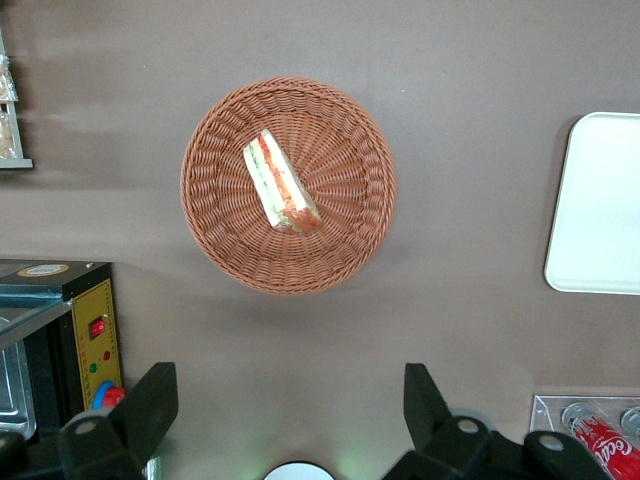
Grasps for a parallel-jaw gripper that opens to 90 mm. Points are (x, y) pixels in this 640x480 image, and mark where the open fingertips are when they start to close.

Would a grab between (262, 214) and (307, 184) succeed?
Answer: Yes

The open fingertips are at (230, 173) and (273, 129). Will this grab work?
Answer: No

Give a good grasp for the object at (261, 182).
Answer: [[254, 214], [304, 169]]

